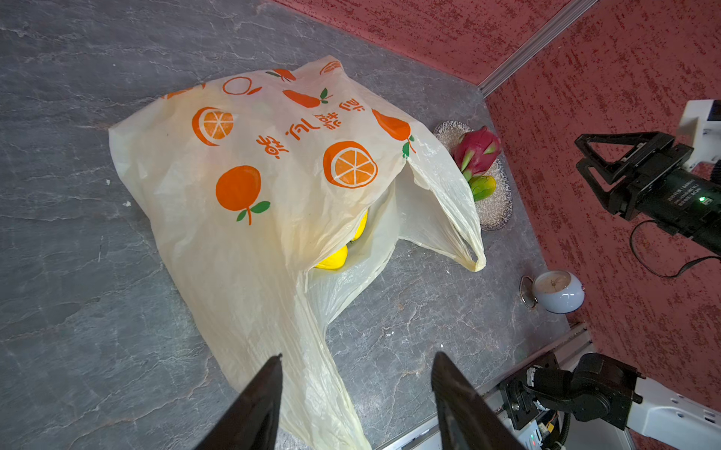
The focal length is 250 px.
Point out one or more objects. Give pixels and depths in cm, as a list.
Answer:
- small white alarm clock [558,293]: 52.1 cm

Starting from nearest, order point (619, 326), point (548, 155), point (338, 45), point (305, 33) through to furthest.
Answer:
point (305, 33) → point (338, 45) → point (619, 326) → point (548, 155)

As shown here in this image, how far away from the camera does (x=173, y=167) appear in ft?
0.730

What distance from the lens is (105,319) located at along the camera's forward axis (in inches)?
9.35

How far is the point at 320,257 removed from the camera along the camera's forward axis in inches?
7.41

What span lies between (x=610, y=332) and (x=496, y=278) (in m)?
0.370

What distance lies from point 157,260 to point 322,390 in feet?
0.749

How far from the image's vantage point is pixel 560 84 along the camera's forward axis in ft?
2.294

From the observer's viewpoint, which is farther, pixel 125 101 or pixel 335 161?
pixel 125 101

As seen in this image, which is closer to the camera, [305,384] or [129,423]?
[305,384]

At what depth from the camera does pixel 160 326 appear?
0.255 metres

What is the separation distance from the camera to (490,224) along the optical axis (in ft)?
1.913

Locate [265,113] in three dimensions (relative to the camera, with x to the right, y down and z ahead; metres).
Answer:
(-0.097, -0.110, 0.268)

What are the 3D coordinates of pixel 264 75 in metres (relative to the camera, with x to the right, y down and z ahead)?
(-0.116, -0.175, 0.318)

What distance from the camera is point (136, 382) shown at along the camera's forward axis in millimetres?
234

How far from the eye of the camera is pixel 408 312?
409mm

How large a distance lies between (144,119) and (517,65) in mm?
957

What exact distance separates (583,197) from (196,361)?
885mm
